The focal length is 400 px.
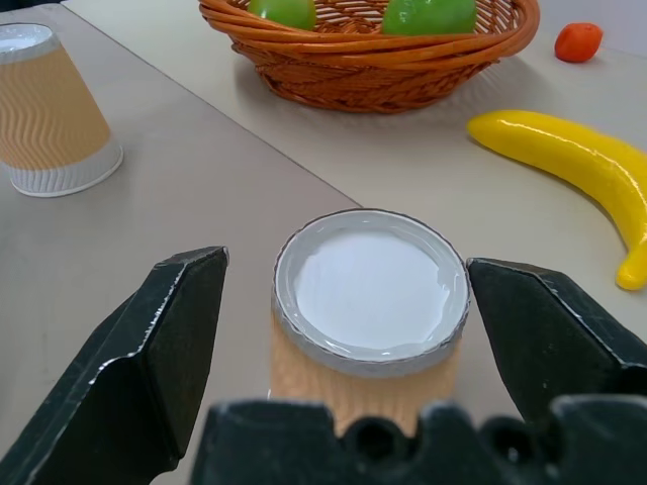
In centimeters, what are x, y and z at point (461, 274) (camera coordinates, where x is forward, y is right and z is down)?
(10.1, 3.6, 0.9)

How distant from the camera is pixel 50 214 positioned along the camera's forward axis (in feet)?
0.792

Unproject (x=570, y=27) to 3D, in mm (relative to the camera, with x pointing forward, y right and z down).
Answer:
(404, 255, -216)

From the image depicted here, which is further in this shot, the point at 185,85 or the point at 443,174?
the point at 185,85

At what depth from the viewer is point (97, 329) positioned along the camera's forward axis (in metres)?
0.063

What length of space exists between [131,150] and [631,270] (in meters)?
0.323

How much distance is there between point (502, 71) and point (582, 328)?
1.309 ft

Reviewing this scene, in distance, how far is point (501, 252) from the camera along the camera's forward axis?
0.739ft

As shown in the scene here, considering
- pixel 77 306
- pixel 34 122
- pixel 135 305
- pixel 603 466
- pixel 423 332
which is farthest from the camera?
pixel 34 122

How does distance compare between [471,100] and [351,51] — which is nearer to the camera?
[351,51]

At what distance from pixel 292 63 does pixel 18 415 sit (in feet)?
0.829

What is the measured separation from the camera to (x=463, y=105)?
0.344 metres

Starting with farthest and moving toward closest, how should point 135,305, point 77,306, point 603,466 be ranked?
point 77,306 > point 135,305 > point 603,466

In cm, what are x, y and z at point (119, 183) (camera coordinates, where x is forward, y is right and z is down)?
(26.4, -13.3, -3.8)

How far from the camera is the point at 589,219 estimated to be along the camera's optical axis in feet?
0.803

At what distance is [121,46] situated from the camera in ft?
1.422

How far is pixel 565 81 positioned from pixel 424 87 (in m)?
0.183

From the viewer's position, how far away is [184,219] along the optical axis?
241 millimetres

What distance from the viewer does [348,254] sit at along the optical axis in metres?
0.114

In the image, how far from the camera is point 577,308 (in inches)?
2.64

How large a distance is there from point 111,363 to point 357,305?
0.057 m

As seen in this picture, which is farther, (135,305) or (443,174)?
(443,174)

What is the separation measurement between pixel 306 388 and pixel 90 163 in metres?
0.228
